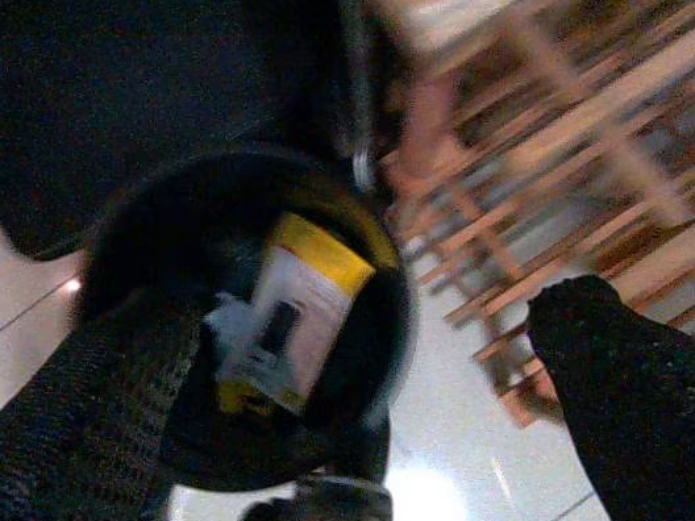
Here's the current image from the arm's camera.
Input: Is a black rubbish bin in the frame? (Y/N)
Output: Y
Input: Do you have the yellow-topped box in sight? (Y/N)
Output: Y
